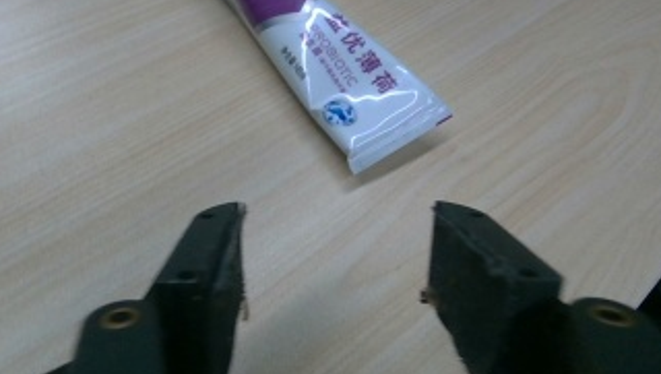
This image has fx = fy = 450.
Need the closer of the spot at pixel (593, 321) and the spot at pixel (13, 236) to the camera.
spot at pixel (593, 321)
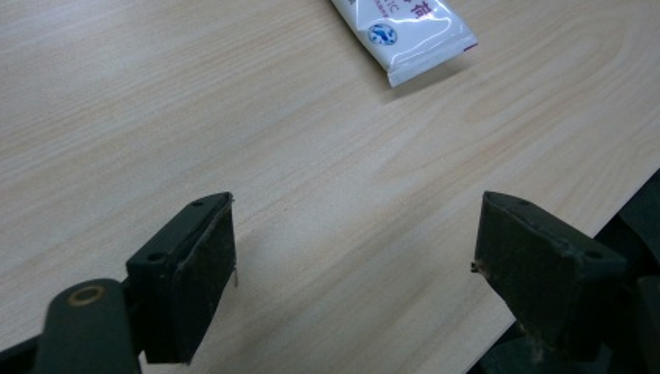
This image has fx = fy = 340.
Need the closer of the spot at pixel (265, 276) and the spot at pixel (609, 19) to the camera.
spot at pixel (265, 276)
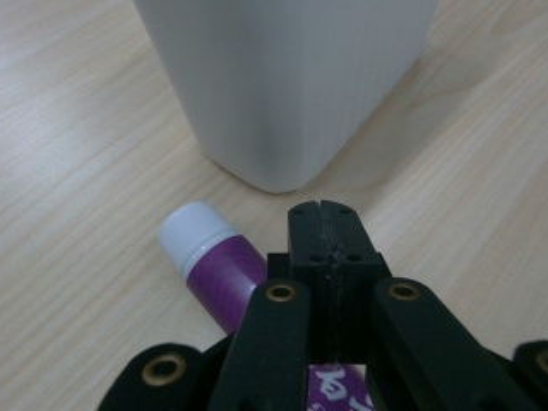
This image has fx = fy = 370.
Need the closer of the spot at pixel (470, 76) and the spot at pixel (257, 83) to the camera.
spot at pixel (257, 83)
